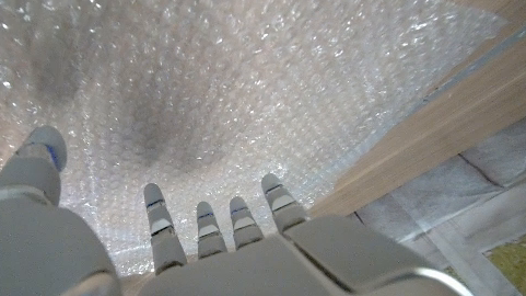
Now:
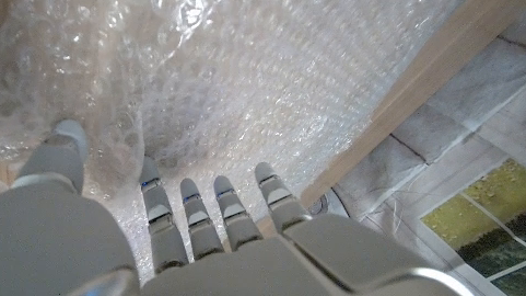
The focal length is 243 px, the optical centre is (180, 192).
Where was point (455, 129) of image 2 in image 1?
[411, 225]
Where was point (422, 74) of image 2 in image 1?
[387, 161]
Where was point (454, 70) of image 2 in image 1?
[417, 171]
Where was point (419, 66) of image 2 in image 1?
[384, 151]
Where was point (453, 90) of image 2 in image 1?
[414, 189]
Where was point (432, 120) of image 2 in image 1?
[392, 211]
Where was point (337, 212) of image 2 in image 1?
hidden
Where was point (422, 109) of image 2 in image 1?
[386, 198]
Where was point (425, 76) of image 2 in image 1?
[390, 164]
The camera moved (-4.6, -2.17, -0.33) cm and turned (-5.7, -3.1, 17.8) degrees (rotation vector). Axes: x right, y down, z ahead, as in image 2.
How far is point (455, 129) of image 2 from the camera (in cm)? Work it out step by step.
In image 1: (411, 225)
Lens distortion: small, but non-square pixels can throw off triangulation
Estimated depth ~ 44.1 cm
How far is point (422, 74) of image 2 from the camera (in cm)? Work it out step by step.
In image 1: (387, 161)
Lens distortion: small, but non-square pixels can throw off triangulation
Estimated depth ~ 35.4 cm
